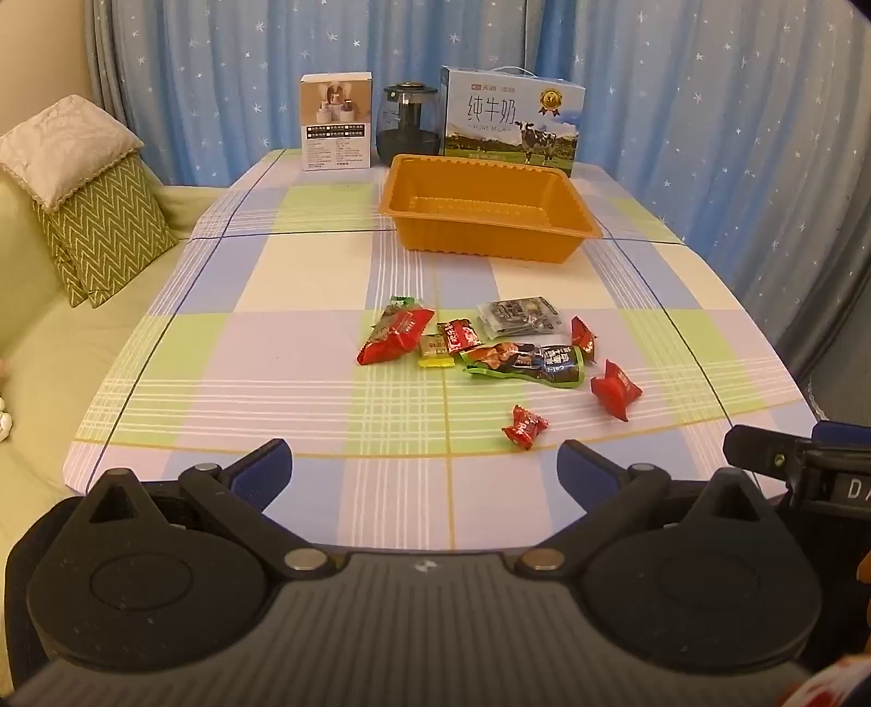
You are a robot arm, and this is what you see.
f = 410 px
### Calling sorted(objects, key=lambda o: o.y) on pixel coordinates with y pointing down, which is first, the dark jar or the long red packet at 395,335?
the dark jar

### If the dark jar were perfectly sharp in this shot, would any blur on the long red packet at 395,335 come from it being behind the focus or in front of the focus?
in front of the focus

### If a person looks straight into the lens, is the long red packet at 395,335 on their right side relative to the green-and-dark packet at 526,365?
yes

